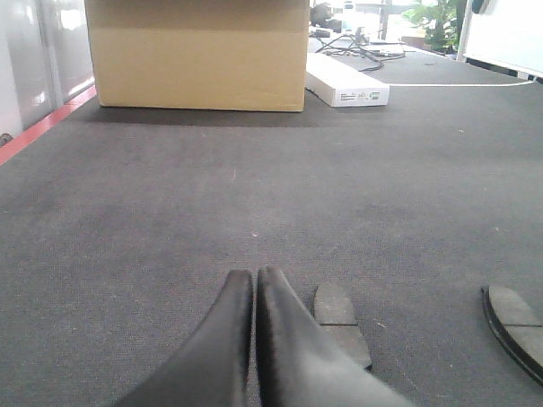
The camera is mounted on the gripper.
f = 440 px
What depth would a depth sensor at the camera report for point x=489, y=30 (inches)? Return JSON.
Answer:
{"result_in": 65.6}
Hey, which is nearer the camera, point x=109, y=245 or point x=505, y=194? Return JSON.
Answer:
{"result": "point x=109, y=245"}
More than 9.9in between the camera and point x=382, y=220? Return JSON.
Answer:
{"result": true}
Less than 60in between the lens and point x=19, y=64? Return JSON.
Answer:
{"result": true}
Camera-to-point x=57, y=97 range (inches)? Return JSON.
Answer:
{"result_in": 39.3}
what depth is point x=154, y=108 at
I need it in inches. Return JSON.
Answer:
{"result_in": 37.9}
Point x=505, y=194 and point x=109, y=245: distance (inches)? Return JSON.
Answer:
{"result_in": 19.9}
